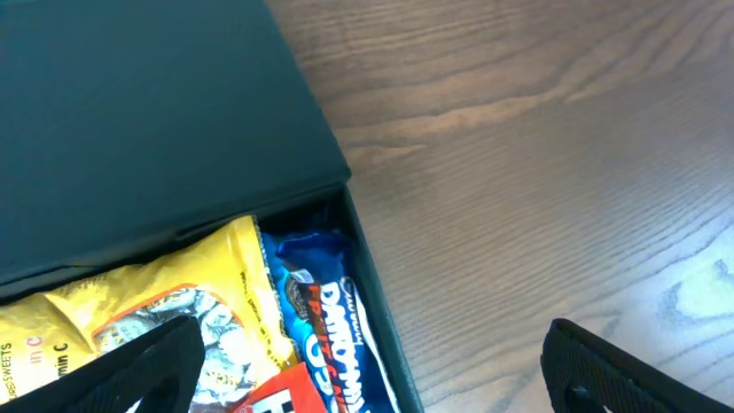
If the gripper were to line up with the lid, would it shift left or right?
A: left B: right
A: left
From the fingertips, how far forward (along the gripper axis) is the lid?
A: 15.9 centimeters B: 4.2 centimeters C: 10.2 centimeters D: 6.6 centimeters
C: 10.2 centimeters
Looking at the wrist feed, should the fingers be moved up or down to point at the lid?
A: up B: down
A: up
